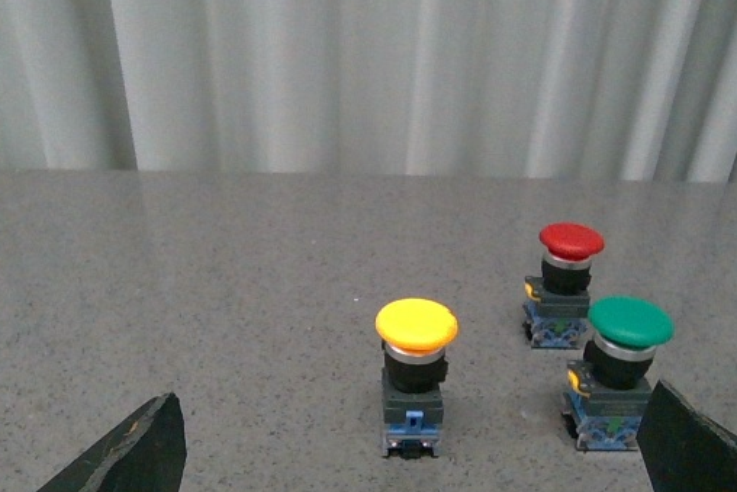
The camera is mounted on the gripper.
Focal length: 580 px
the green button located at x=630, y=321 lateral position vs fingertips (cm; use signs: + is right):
11.9
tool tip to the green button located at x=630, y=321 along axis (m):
0.143
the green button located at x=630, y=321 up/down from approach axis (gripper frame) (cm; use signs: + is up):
-8.0
